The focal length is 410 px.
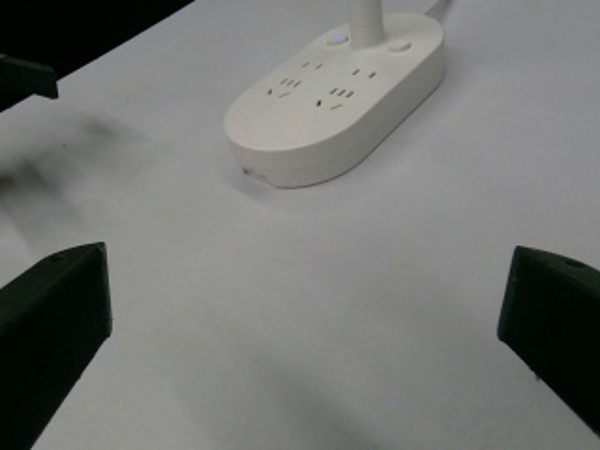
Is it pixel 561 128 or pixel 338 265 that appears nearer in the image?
pixel 338 265

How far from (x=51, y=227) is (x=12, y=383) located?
267mm

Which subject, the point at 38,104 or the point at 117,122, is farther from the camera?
the point at 38,104

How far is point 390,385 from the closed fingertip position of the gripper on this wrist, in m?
0.083

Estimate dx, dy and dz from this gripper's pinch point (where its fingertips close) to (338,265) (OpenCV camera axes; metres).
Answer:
(0.021, 0.014, 0.094)

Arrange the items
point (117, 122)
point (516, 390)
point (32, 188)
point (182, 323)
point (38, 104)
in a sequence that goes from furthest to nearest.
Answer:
1. point (38, 104)
2. point (117, 122)
3. point (32, 188)
4. point (182, 323)
5. point (516, 390)

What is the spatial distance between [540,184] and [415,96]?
0.318ft

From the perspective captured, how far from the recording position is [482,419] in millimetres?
148

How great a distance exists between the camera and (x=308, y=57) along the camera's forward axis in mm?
303

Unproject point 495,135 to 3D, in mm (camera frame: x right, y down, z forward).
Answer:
(112, -51, 245)

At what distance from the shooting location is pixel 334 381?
0.167 m

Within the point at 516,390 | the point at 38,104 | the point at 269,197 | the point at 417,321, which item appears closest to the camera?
the point at 516,390

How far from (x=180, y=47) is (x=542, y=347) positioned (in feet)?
1.619

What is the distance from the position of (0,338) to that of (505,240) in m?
0.196

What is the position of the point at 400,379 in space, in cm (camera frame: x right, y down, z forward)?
(3.9, 6.0, 16.2)

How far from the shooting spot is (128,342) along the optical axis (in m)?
0.202

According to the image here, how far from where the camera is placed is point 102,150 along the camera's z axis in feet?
1.138

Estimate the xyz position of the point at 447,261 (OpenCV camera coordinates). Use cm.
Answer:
(6.7, 1.7, 19.5)

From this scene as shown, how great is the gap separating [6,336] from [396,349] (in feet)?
0.476

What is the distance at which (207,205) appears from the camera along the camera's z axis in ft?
0.860

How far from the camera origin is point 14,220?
1.000 ft

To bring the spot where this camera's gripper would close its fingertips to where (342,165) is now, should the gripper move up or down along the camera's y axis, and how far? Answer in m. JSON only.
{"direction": "up", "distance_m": 0.041}

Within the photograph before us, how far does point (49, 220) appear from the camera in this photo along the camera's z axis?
0.294m

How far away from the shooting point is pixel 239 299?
0.674 feet

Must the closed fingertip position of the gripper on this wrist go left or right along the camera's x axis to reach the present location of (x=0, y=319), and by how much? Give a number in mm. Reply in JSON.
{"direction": "left", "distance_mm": 45}

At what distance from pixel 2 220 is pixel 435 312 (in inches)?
12.92

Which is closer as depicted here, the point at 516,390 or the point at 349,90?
the point at 516,390
